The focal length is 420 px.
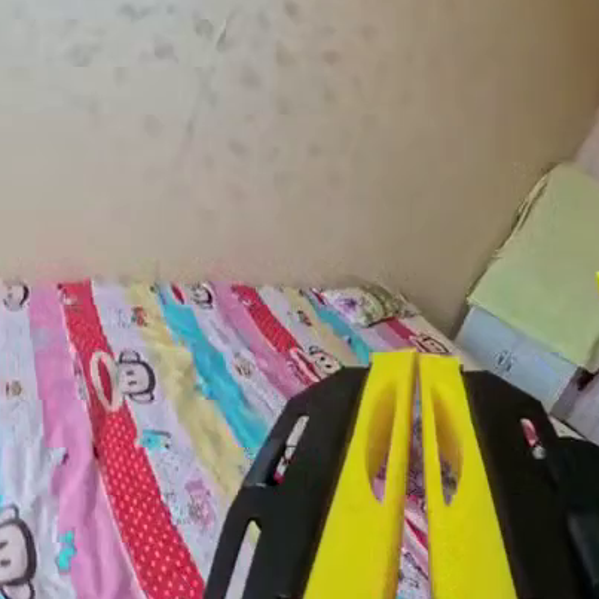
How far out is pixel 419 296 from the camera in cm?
330.3

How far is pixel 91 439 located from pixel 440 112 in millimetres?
2542

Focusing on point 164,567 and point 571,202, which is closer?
point 164,567

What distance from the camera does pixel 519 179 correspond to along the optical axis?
3.149 m

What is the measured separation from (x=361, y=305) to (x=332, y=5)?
169.2 cm

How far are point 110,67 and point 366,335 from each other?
73.65 inches

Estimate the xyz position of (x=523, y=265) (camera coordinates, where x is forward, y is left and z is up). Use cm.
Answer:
(338.3, -198.0, 36.0)

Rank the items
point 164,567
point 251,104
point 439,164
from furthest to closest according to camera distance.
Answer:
1. point 439,164
2. point 251,104
3. point 164,567

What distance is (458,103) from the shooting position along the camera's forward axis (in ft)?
8.159

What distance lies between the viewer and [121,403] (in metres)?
1.398

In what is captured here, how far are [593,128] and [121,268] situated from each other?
4.083 meters

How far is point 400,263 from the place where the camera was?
3002 millimetres

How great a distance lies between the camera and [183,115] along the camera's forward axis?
1846 millimetres

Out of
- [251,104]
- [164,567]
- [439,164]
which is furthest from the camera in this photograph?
[439,164]

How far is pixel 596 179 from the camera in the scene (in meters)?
3.224

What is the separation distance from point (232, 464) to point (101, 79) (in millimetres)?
1593

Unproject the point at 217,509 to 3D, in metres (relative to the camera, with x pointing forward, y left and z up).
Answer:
(1.122, 0.264, -0.585)

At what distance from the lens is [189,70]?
1.752m

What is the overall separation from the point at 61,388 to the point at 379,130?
2054 millimetres

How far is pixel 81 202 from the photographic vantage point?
1.810 meters

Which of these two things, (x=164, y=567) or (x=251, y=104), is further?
(x=251, y=104)

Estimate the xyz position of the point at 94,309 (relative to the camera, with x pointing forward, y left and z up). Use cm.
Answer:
(182.6, 92.7, -2.1)
